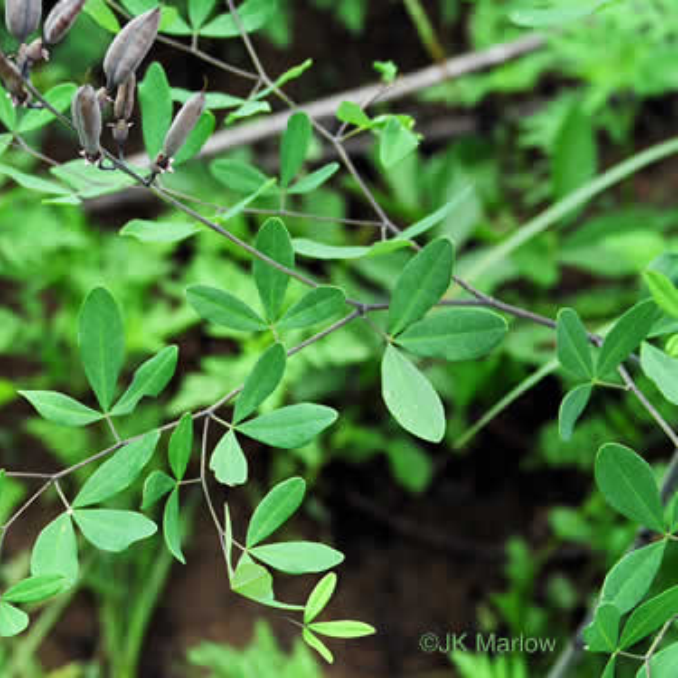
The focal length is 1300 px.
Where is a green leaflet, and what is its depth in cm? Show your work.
Position in the image: (411, 396)
Endpoints: (386, 349), (436, 442)
Span in the image = √((436 - 386)² + (442 - 349)²) = 106 px
Real span ≈ 3.1 cm
Depth = focal length · real span / span in the image = 1300 · 3.1 / 106 = 38.0 cm
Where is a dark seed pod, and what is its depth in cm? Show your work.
Position in the image: (131, 47)
Endpoints: (109, 91), (158, 8)
Span in the image = √((158 - 109)² + (91 - 8)²) = 96 px
Real span ≈ 2.8 cm
Depth = focal length · real span / span in the image = 1300 · 2.8 / 96 = 37.9 cm
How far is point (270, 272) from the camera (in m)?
0.398
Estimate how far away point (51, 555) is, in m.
0.382
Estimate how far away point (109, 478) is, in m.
0.385
